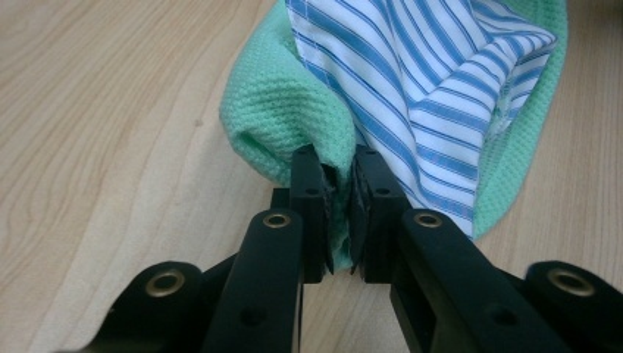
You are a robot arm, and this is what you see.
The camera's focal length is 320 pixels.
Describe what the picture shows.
A black gripper is pinching a green textured cloth, with a blue-and-white striped cloth on top of it, over a light wood-grain surface.
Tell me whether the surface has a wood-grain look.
Yes, it does.
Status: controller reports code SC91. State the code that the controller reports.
The controller reports code SC91.
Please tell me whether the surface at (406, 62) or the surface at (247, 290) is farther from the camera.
the surface at (406, 62)
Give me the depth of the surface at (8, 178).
139 millimeters
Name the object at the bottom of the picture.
It is a black two-fingered gripper.
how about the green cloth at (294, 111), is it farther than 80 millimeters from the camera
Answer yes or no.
yes
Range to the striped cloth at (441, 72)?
127 millimeters
